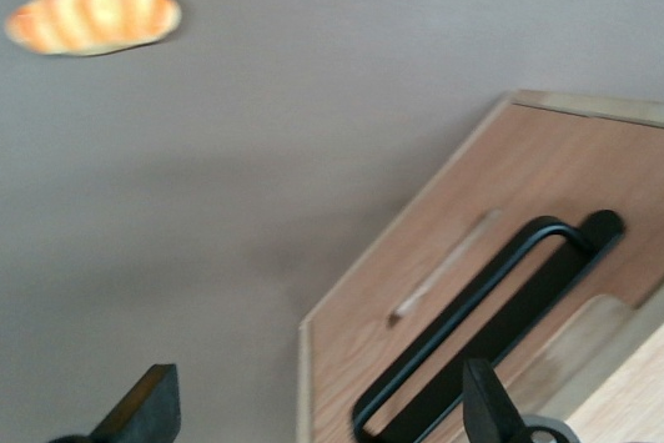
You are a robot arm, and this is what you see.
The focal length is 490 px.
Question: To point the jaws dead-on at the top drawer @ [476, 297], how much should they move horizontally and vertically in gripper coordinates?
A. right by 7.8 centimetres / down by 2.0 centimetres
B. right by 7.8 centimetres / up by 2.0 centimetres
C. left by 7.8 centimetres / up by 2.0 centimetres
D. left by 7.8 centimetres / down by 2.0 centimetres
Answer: A. right by 7.8 centimetres / down by 2.0 centimetres

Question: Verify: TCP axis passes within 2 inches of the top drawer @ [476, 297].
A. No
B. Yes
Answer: A. No

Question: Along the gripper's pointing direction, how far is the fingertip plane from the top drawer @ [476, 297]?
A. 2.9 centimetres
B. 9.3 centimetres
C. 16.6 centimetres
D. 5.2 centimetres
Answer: B. 9.3 centimetres

